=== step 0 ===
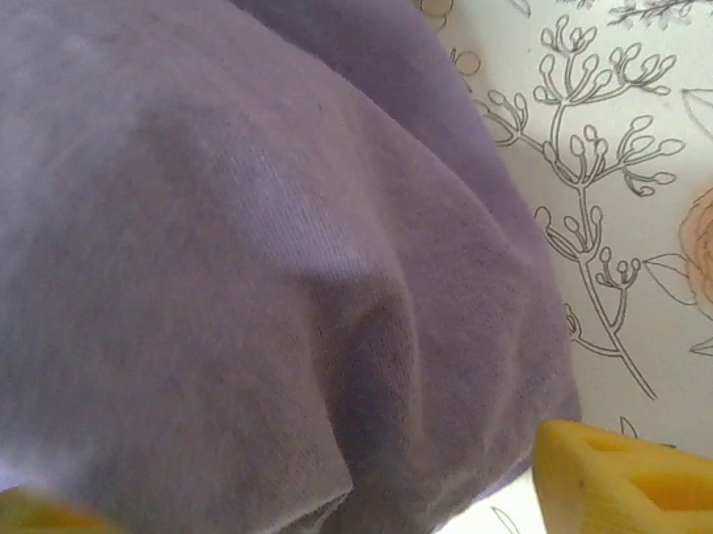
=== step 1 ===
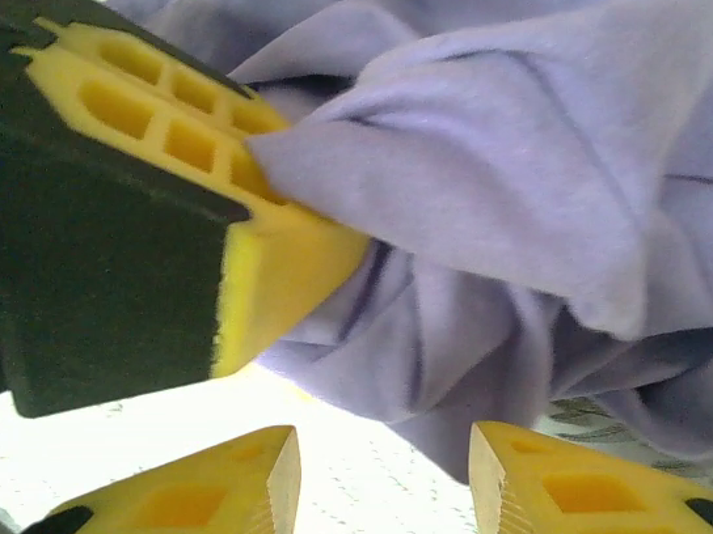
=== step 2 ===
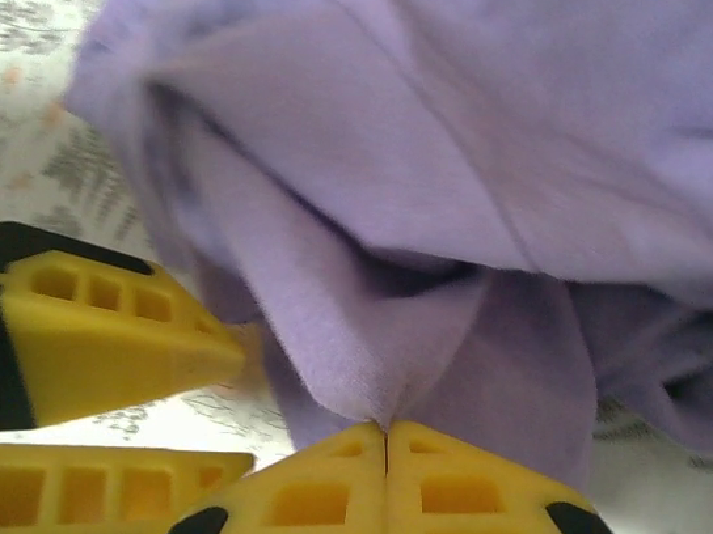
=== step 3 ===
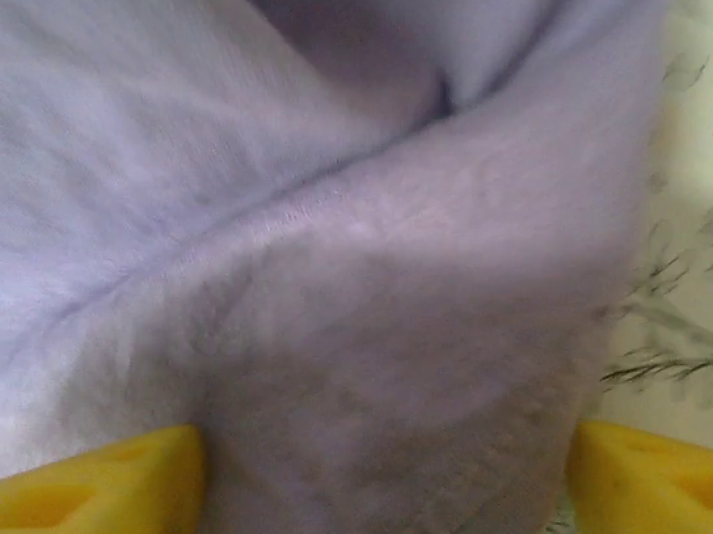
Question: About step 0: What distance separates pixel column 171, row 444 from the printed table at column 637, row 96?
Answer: 13.6 cm

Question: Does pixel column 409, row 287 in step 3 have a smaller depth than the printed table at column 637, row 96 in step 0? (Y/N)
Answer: Y

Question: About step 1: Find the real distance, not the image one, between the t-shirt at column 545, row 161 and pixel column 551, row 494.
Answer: 4.9 cm

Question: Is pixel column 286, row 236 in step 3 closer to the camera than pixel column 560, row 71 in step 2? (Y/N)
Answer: Y

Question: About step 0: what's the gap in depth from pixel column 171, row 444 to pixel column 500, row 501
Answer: 6.9 cm

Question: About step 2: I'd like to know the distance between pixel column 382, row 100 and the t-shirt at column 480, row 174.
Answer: 3.3 cm

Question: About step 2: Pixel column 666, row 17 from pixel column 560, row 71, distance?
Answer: 2.6 cm

